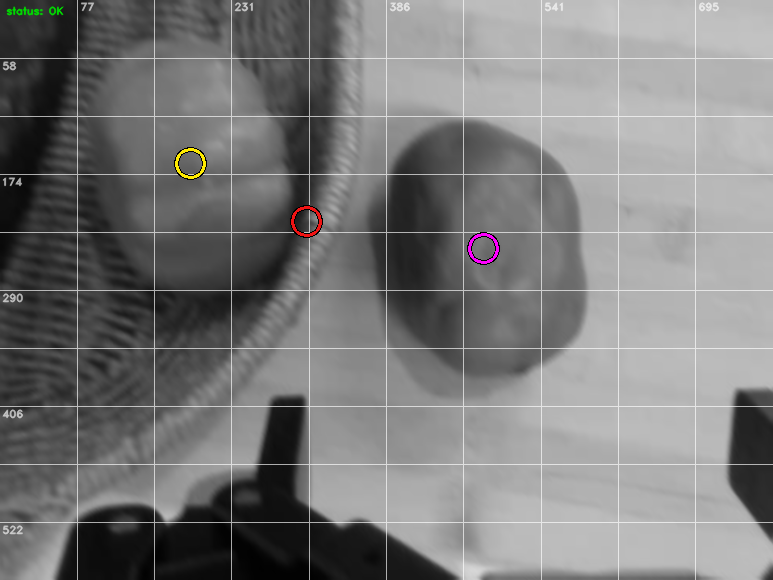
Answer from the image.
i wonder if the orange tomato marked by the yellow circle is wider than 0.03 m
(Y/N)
Y
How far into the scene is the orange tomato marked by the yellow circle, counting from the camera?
about 0.276 m
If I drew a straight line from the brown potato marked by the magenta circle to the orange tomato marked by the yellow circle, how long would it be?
about 0.098 m
